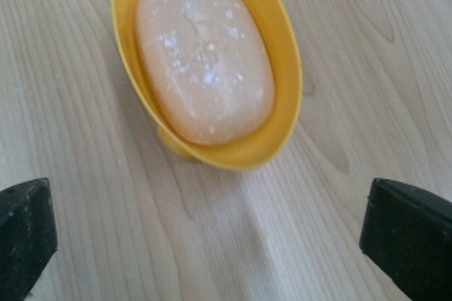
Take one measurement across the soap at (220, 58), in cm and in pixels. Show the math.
Real span ≈ 5.5 cm
Opposite edges: (149, 83), (263, 44)
Span in pixels = sqrt((263 - 149)^2 + (83 - 44)^2) = 120 px
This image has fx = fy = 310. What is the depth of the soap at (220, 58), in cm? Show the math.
Depth = focal length * real span / span in pixels = 310 * 5.5 / 120 = 14.2 cm
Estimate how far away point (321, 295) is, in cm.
16.7
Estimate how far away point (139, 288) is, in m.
0.168
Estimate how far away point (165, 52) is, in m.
0.139
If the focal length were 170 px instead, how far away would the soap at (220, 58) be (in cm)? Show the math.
Depth = focal length * real span / span in pixels = 170 * 5.5 / 120 = 7.8 cm
